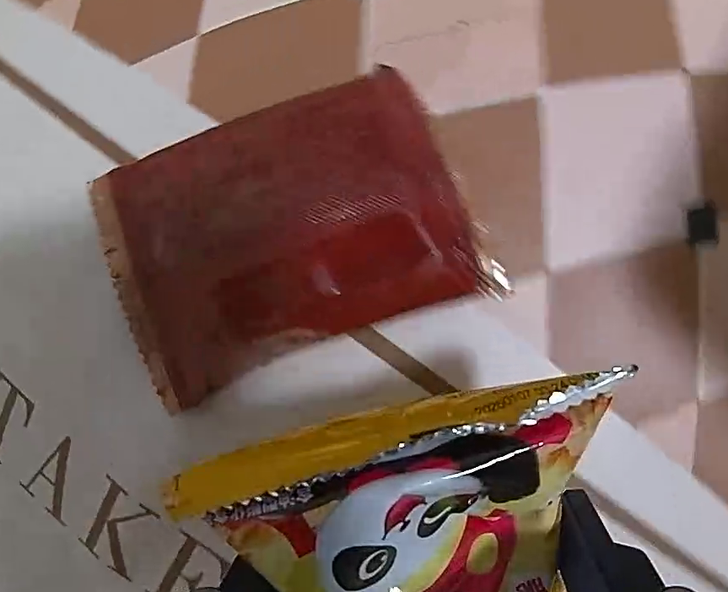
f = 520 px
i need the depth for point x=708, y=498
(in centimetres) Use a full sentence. From the viewpoint of this photo, point x=708, y=498 is 10.4 cm away.
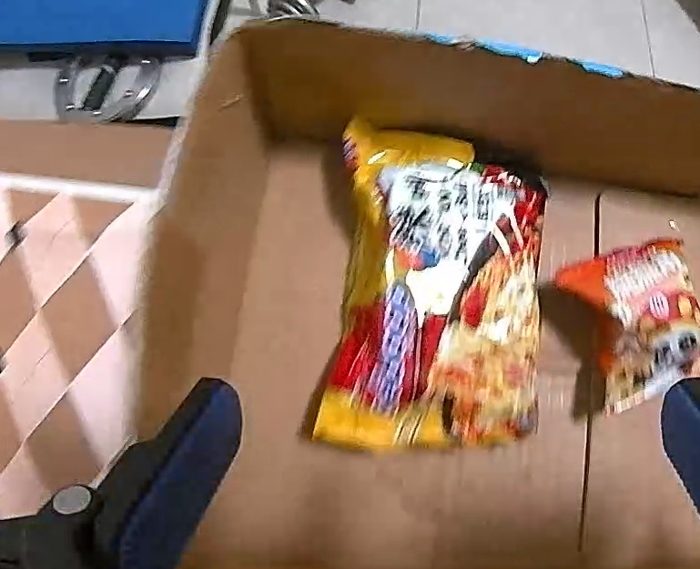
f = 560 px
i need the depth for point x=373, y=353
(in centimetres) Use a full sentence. From the viewpoint of this photo, point x=373, y=353 is 26.3 cm away.
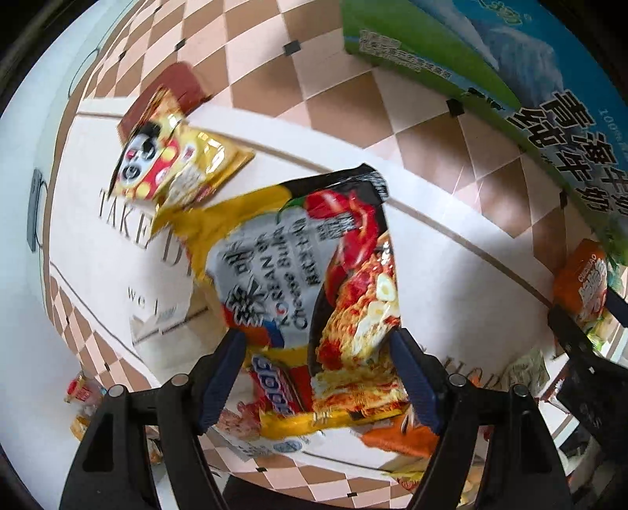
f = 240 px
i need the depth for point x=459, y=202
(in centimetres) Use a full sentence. From the viewpoint of this photo, point x=459, y=202 is 11.8 cm away.
